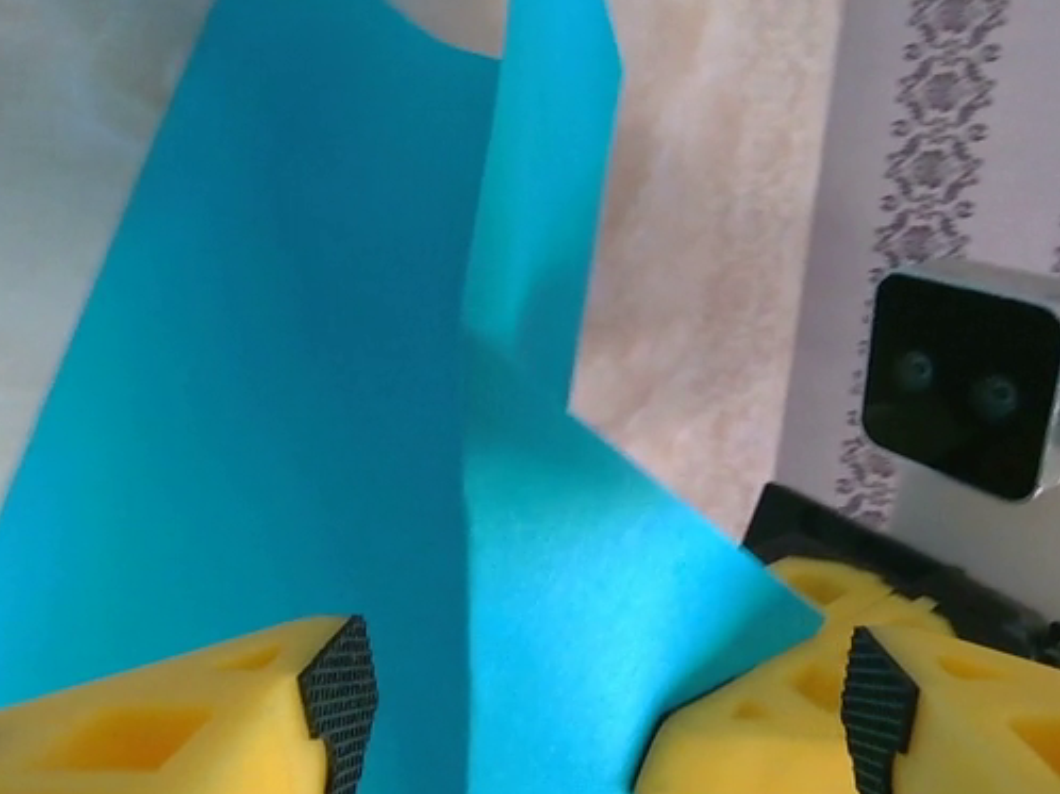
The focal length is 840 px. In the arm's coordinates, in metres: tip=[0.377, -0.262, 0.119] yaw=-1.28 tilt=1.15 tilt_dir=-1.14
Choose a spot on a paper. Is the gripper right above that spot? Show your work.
Paper: pixel (175, 439)
Where the gripper would land: (29, 479)
Offset right in the image ≈ 0.026 m
Offset up in the image ≈ -0.004 m
Image right, in the arm's axes = (cos(yaw), sin(yaw)) = (cos(-1.28), sin(-1.28)) = (0.287, -0.958)
Image up, in the arm's axes = (-sin(yaw), cos(yaw)) = (0.958, 0.287)
Move = offset right × image right + offset up × image up = 0.026 × (0.287, -0.958) + (-0.004) × (0.958, 0.287) = (0.004, -0.026) m
New position = tip + move = (0.377, -0.262) + (0.004, -0.026) = (0.381, -0.288) m
Distance to move = √(0.004² + (-0.026)²) = 0.026 m
Lined up (within 0.02 m)? 0.026 ≥ 0.02, so no
